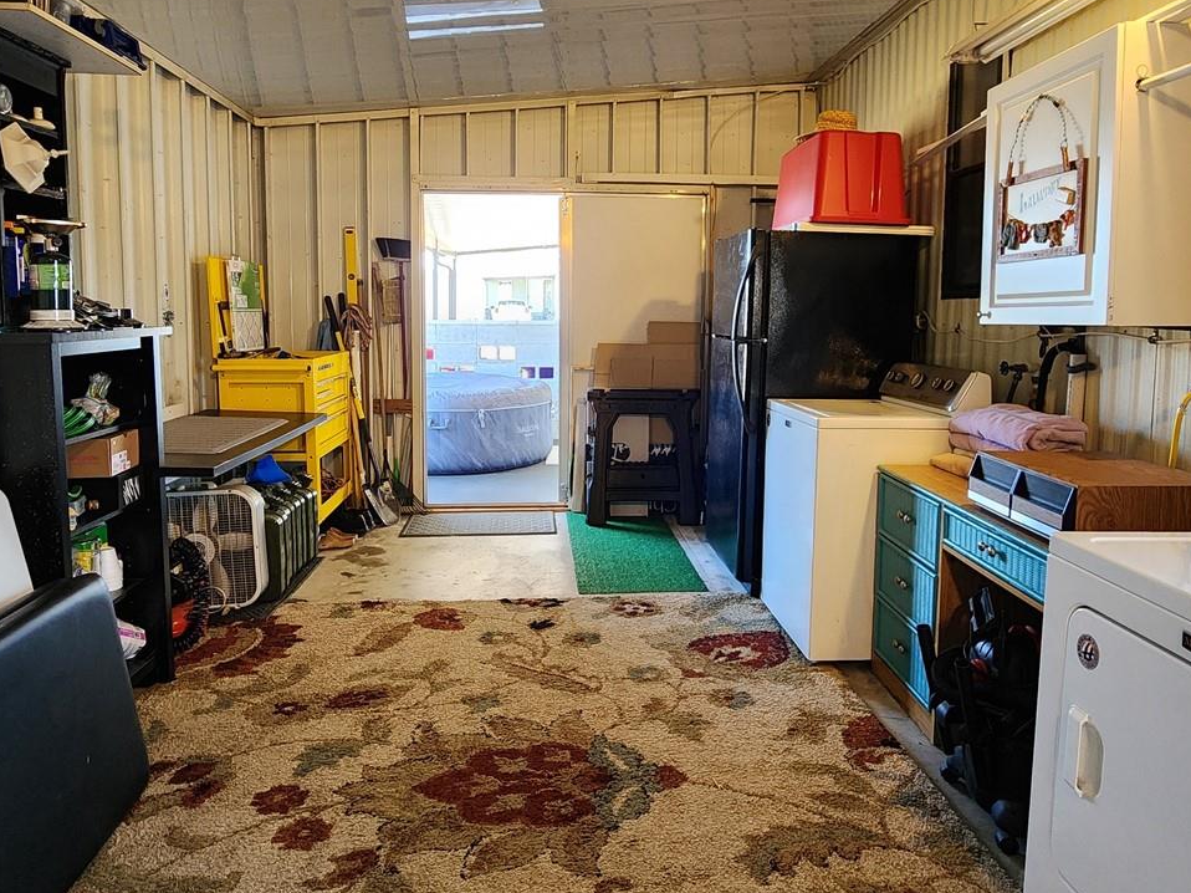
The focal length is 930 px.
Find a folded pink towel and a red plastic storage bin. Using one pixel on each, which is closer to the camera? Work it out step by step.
Folded pink towel: at (1017, 429), depth ≈ 250.3 cm
Red plastic storage bin: at (842, 180), depth ≈ 348.3 cm
Comparison: 250.3 < 348.3
Closer: folded pink towel
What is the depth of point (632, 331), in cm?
493.0
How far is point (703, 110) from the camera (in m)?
4.812
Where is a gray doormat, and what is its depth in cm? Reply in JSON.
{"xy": [484, 524], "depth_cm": 465.1}
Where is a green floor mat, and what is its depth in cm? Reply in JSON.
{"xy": [630, 557], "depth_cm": 414.6}
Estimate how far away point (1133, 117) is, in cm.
222.6
